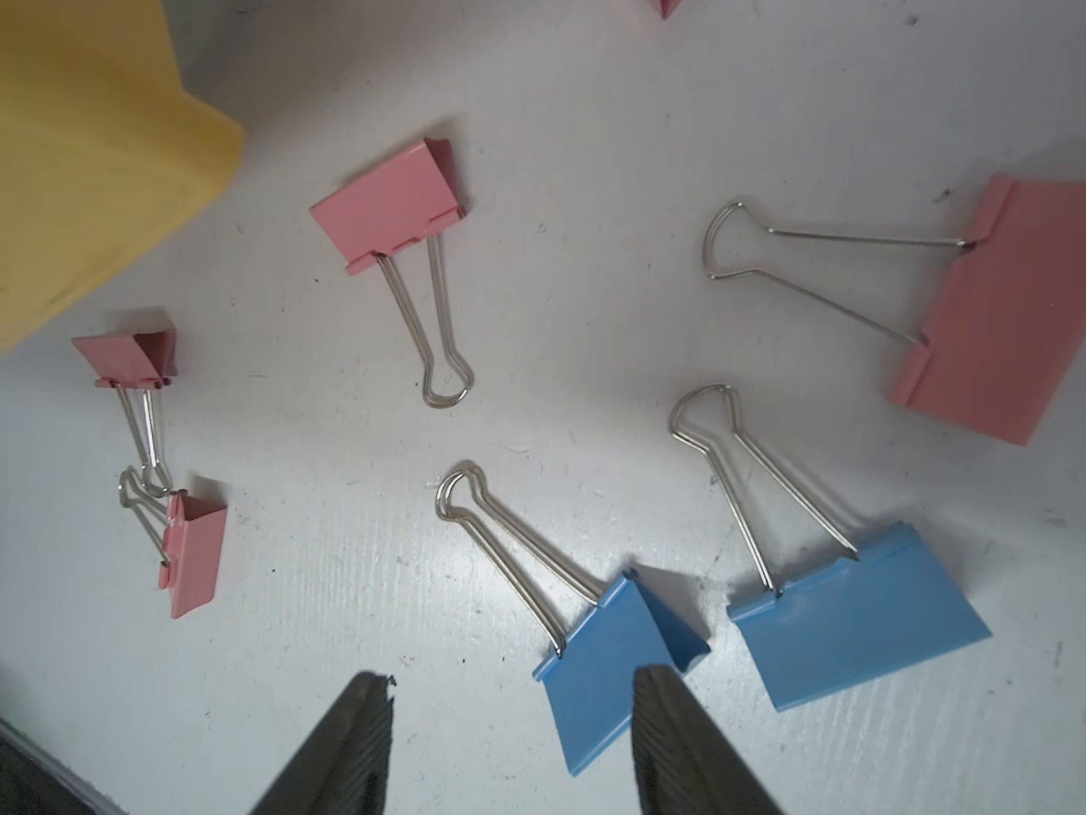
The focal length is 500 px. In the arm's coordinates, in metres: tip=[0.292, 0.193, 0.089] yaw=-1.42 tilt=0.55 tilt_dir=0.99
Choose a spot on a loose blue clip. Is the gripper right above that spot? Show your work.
Loose blue clip: at (604, 653)
Where the gripper would land: (585, 543)
Gap right in the picture: about 0.008 m
Gap up in the picture: about -0.028 m
Picture right, in the arm's axes = (cos(yaw), sin(yaw)) = (cos(-1.42), sin(-1.42)) = (0.150, -0.989)
Picture up, in the arm's axes = (-sin(yaw), cos(yaw)) = (0.989, 0.150)
Move = gap right * picture right + gap up * picture up = 0.008 * (0.150, -0.989) + (-0.028) * (0.989, 0.150) = (-0.026, -0.012) m
Target = tip + move = (0.292, 0.193) + (-0.026, -0.012) = (0.266, 0.181) m
Length of the move = sqrt((-0.026)^2 + (-0.012)^2) = 0.029 m
Lined up (within 0.02 m)? 0.029 >= 0.02, so no
